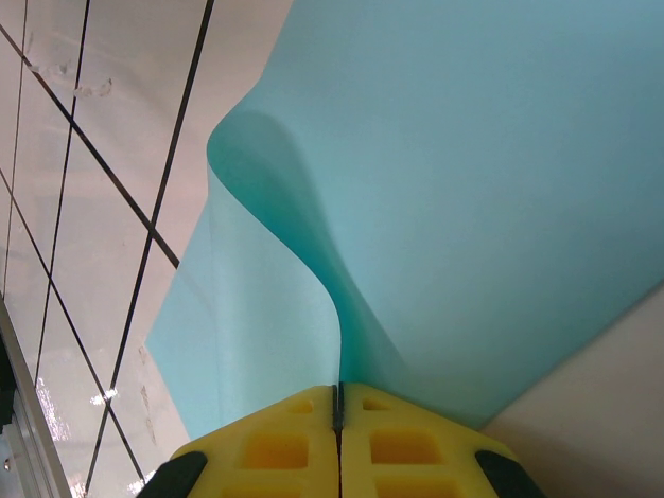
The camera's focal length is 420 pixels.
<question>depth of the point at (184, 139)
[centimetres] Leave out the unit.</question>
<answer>14</answer>
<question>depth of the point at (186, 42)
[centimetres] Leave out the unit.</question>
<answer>13</answer>
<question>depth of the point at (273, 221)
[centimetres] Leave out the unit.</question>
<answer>11</answer>
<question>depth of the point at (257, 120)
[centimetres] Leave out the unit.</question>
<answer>11</answer>
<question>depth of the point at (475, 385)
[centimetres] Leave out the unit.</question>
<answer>8</answer>
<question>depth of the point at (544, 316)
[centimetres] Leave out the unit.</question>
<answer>7</answer>
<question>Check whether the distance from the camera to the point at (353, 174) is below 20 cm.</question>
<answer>Yep.</answer>
